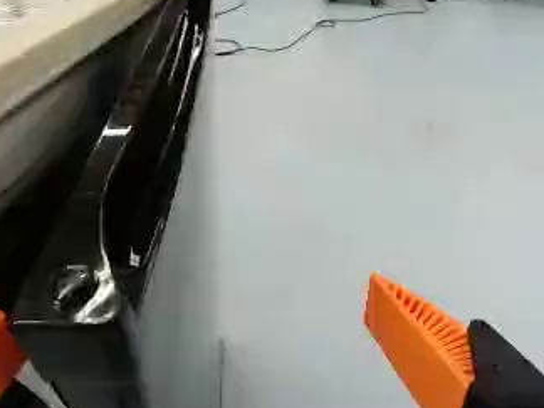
ok so point (266,373) and point (323,178), which one is further away from the camera in this shot
Answer: point (323,178)
is the camera less than 5 ft away from point (407,400)
Answer: yep
please estimate depth for point (333,96)
Answer: about 6 ft
depth from camera for point (340,39)
Answer: about 8 ft
Checking: how far is point (237,73) from my camera right now?
Answer: about 7 ft
